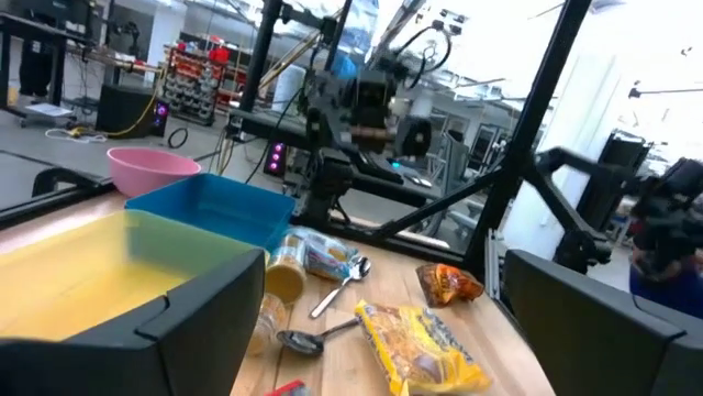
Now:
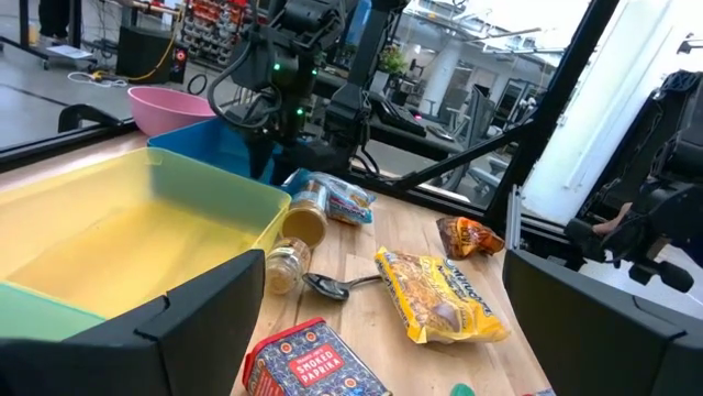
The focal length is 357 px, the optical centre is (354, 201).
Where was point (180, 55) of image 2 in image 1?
[161, 110]
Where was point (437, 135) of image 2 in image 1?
[415, 182]
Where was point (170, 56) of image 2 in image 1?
[151, 111]
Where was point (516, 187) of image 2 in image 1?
[492, 231]
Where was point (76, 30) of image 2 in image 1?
[57, 88]
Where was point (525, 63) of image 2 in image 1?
[494, 109]
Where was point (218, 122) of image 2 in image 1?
[198, 179]
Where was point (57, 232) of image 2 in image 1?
[25, 303]
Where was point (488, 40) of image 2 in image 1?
[458, 89]
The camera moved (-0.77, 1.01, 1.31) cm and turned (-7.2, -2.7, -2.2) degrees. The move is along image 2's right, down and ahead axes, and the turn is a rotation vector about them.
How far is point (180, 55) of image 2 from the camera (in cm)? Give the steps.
Same point in image 1: (161, 110)
Lens distortion: small
With the camera's turn undone = (161, 110) rotated by (7.2, 2.7, 2.2) degrees = (179, 56)
Disparity in x = 179 - 180 = -1 px, too small to triangulate
Estimated depth: about 397.1 cm
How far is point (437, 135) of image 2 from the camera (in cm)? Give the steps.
Same point in image 1: (415, 182)
Lens distortion: small
With the camera's turn undone = (415, 182) rotated by (7.2, 2.7, 2.2) degrees = (435, 139)
Disparity in y = 139 - 135 = 4 px, too small to triangulate
Estimated depth: about 131.6 cm
